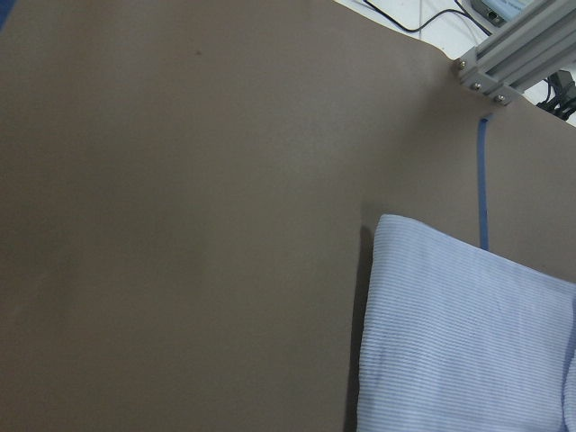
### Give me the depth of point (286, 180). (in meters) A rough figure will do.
Its depth is about 0.30 meters.

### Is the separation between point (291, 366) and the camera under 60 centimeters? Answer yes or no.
yes

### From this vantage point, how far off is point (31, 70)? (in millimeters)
Depth: 252 millimeters.

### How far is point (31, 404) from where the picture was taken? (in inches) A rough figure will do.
About 8 inches.

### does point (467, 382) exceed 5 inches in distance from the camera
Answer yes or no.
yes

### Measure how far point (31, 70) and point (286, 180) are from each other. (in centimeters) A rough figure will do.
Straight line: 17 centimeters.

